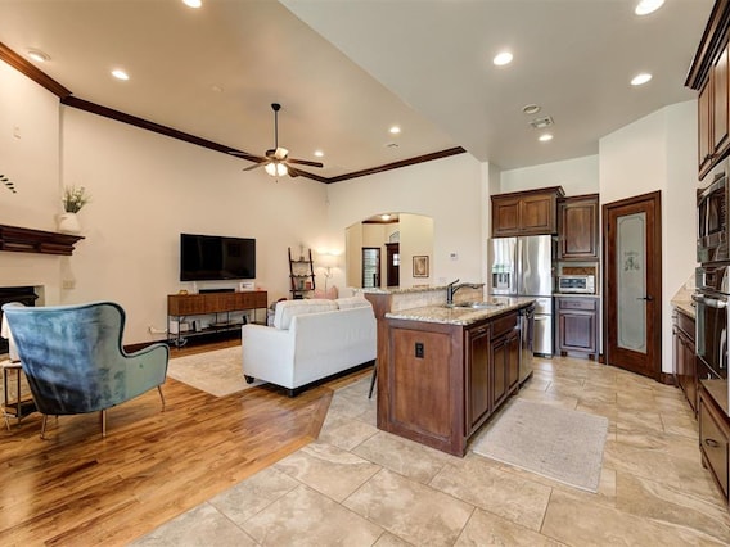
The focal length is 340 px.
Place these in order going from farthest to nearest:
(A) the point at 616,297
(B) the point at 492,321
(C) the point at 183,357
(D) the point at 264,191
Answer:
(D) the point at 264,191, (C) the point at 183,357, (A) the point at 616,297, (B) the point at 492,321

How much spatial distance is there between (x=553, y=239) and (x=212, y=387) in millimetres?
5020

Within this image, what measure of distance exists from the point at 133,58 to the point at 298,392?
403 cm

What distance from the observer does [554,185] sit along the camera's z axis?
5.65 m

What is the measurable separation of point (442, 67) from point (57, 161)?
16.2 ft

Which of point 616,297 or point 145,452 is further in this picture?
point 616,297

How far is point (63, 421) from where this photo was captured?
305cm

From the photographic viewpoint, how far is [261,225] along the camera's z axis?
7316mm

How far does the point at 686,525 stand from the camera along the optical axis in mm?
1631

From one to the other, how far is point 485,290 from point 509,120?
105 inches

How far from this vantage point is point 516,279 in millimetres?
5204

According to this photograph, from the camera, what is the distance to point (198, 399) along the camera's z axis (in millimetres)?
3472

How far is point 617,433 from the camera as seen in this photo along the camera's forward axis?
8.48 ft

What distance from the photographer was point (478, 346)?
247 cm

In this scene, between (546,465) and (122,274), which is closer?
(546,465)

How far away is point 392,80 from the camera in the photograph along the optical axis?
3171 mm

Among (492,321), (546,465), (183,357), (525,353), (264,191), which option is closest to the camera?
(546,465)

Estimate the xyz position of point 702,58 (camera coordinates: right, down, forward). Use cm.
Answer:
(198, -126, 190)

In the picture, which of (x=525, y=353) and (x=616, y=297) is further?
(x=616, y=297)

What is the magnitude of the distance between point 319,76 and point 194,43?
1282 millimetres

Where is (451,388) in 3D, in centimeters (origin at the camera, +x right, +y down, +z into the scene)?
(61, 80, 233)

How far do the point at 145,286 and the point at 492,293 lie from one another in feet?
18.5

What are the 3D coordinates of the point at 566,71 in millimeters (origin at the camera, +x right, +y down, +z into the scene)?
(1849, -1853, 3030)
